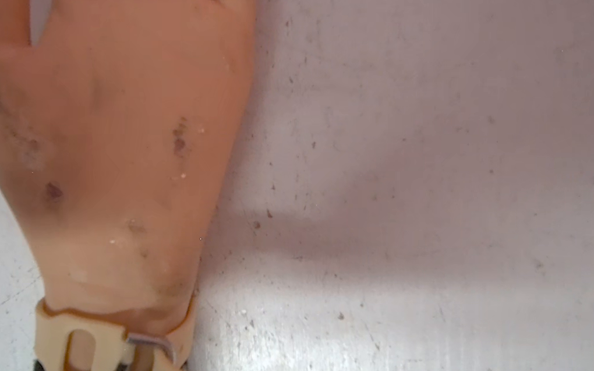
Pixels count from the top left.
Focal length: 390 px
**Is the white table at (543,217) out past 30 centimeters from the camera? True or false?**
False.

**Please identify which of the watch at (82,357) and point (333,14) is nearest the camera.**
The watch at (82,357).

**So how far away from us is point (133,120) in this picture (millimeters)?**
Around 112 millimeters.

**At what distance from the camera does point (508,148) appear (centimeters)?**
Around 14.6 centimeters.

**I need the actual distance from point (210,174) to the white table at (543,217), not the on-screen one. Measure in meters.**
Around 0.114 meters.

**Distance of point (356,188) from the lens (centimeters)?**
Around 14.6 centimeters.

